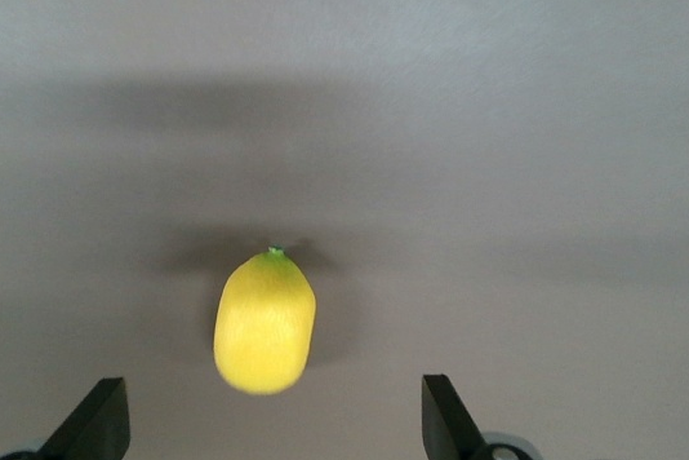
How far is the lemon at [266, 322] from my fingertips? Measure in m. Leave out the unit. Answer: 0.109
